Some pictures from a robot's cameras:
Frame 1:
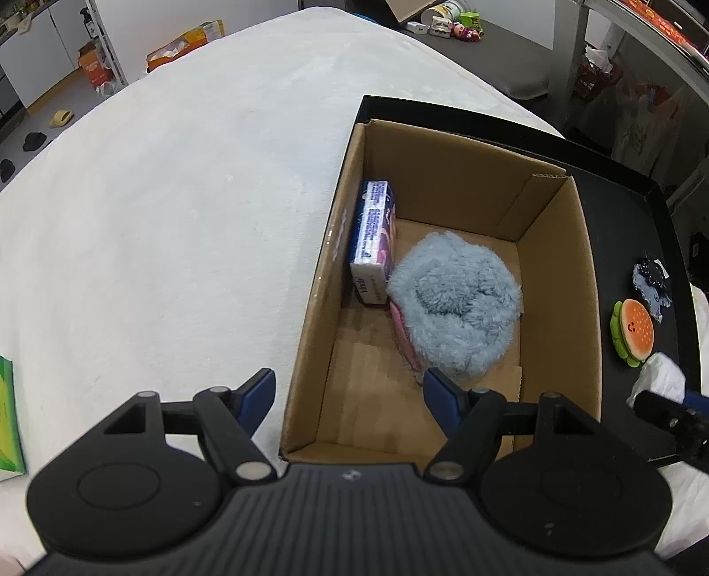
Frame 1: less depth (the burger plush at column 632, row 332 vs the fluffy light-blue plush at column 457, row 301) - The fluffy light-blue plush
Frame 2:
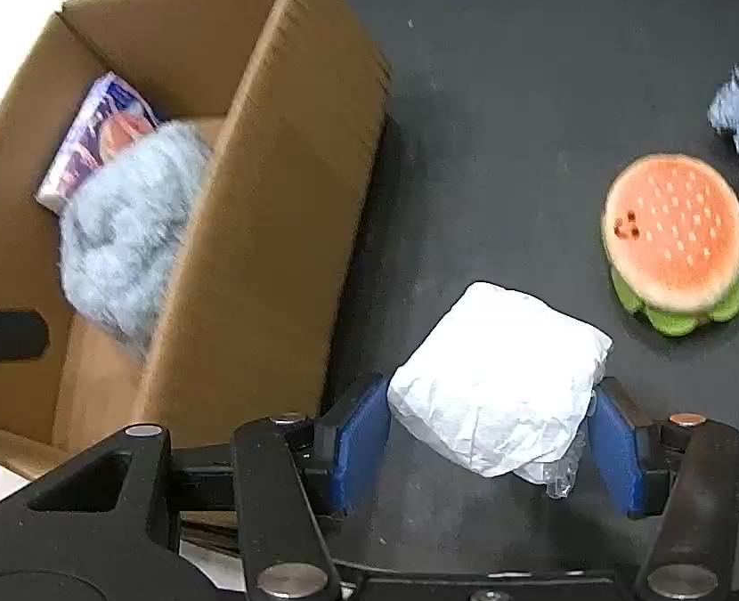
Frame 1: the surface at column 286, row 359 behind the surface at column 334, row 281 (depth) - 5.3 centimeters
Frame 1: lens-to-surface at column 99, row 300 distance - 24.1 centimeters
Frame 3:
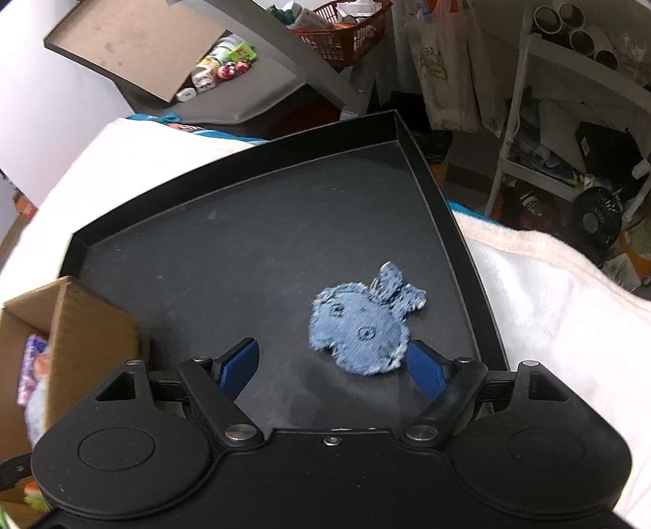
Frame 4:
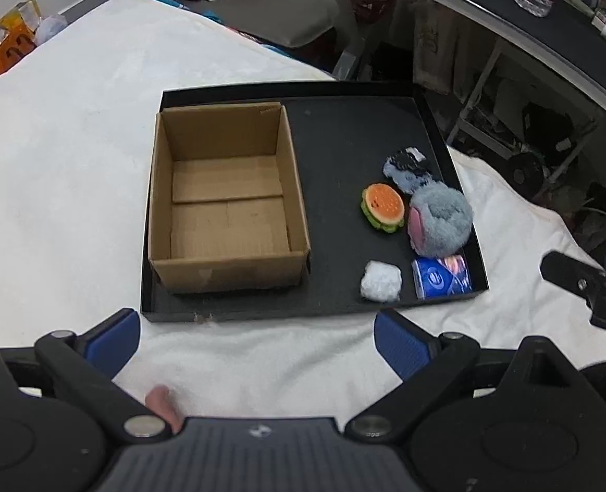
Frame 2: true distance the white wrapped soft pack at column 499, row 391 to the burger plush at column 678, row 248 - 10.8 centimeters
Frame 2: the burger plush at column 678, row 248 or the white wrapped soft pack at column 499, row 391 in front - The white wrapped soft pack
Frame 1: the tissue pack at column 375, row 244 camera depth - 19.1 centimeters
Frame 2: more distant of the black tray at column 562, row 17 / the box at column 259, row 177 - The black tray
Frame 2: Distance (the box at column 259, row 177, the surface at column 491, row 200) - 10.1 centimeters
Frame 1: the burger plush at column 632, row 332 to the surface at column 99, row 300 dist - 47.8 centimeters
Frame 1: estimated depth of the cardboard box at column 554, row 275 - 19.0 centimeters
